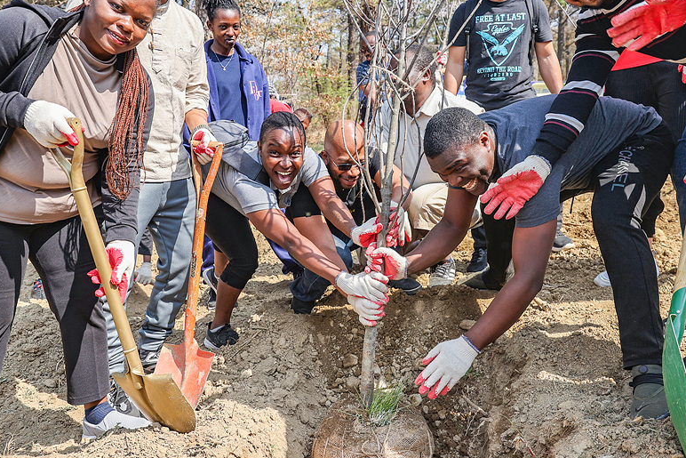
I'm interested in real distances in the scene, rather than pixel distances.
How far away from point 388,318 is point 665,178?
5.19ft

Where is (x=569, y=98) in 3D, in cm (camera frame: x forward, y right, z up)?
(223, 93, 54)

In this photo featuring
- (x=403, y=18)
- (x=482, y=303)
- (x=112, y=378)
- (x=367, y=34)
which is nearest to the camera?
(x=403, y=18)

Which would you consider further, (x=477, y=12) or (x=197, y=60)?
(x=477, y=12)

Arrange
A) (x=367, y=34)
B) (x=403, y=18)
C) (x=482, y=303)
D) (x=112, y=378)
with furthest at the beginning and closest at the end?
(x=367, y=34) > (x=482, y=303) > (x=112, y=378) > (x=403, y=18)

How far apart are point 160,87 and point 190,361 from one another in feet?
4.19

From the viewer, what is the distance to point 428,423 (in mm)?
2737

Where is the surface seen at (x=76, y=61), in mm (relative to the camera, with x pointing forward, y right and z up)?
(1960, -945, 595)

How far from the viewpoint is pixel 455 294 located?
3226 millimetres

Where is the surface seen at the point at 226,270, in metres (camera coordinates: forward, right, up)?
(3.07, -0.64, -0.23)

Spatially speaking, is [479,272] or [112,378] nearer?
[112,378]

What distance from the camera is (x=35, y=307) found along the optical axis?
153 inches

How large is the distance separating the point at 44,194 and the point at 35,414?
1.48 metres

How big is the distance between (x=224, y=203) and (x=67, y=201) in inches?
39.8

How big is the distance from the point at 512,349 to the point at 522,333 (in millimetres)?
108

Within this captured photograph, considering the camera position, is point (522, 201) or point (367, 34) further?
point (367, 34)

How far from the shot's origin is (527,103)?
253cm

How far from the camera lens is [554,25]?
60.1ft

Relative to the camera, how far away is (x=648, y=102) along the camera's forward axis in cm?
290

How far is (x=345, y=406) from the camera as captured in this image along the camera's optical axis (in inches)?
100

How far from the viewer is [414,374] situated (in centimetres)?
290

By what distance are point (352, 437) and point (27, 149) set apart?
5.54 feet

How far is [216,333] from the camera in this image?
10.5ft
